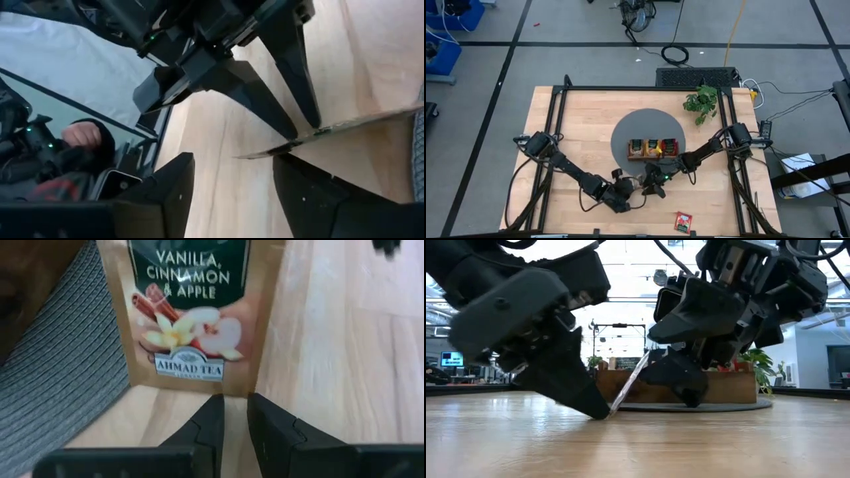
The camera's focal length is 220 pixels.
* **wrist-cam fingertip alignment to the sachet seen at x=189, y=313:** 2 centimeters to the left, 5 centimeters up
